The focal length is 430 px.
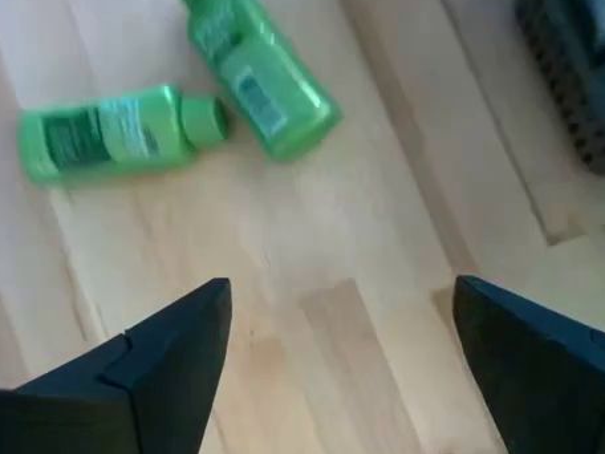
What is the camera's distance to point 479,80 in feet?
0.657

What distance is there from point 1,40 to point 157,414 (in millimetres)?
258

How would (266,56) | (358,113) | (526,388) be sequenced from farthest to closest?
(358,113), (266,56), (526,388)

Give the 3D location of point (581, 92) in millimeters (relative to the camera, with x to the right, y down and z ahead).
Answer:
(100, -48, 152)

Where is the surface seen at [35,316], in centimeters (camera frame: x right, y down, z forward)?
(-14.1, 4.7, 23.0)

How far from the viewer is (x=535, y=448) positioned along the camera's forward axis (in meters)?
0.076

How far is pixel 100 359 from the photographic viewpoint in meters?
0.066

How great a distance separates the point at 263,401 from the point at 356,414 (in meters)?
0.045

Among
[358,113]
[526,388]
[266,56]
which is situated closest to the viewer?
[526,388]

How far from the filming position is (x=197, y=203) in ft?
0.717

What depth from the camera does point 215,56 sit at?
0.194 metres

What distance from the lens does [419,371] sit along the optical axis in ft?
0.656

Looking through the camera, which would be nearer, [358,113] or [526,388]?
[526,388]

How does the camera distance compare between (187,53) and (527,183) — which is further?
(187,53)

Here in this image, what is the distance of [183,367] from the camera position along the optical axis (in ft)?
0.250

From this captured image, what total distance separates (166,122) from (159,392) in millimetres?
154

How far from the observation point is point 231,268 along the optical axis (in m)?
0.215

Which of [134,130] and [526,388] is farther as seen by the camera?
[134,130]

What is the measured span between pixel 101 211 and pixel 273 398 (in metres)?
0.130

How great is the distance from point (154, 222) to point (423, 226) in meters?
0.133

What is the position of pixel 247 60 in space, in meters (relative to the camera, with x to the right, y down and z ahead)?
(-0.024, -0.073, 0.189)

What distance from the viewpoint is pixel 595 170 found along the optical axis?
177mm

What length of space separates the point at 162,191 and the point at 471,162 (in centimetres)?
15.2
